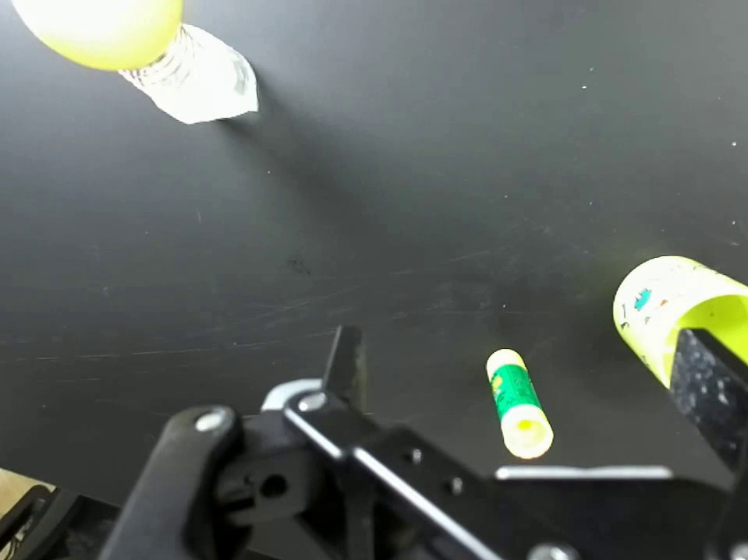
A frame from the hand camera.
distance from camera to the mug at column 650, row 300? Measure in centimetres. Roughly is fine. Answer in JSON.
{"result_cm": 40}

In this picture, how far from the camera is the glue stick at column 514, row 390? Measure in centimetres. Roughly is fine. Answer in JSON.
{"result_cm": 40}

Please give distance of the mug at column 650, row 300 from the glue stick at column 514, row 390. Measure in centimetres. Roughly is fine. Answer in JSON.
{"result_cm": 11}

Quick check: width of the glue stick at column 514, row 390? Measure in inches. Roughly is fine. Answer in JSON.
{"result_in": 1}

